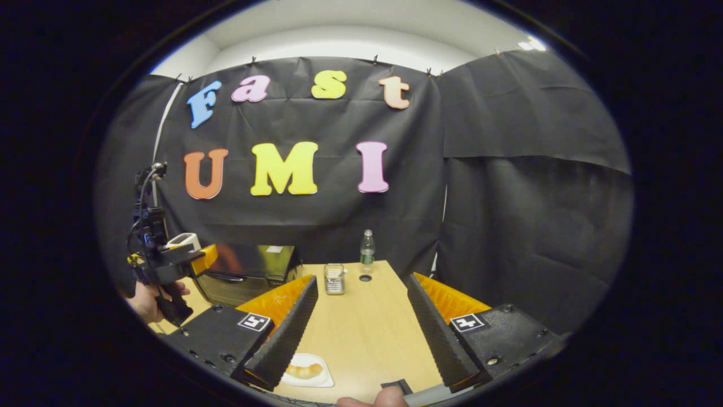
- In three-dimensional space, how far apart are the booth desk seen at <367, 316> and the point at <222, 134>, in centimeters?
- Straight line: 115.7 cm.
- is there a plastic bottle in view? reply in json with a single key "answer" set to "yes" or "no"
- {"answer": "yes"}
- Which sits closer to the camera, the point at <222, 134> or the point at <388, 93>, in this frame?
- It's the point at <222, 134>.
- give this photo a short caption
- gripper over a wooden table
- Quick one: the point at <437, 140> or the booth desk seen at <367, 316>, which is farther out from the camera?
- The more distant is the point at <437, 140>.
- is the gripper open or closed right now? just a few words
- it's open
